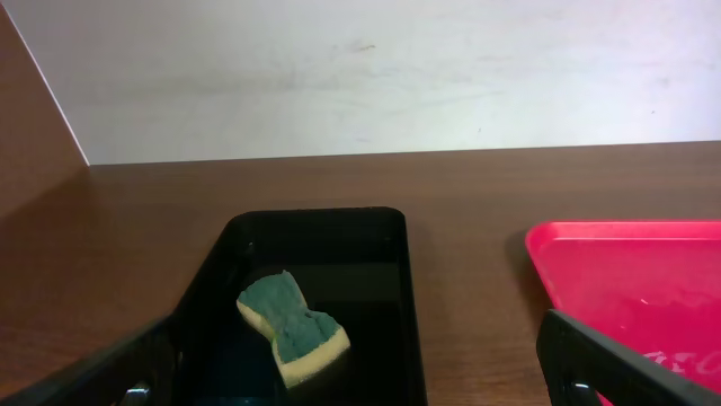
Estimate the true distance between point 32,108 and point 457,222. I need it in mm. Roughly is fine. 667
Which is farther from the spot the photo was taken from, point 401,35 or point 462,350? point 401,35
In this picture, how far from the camera is point 32,108? I need it in mm. Roughly is fine. 568
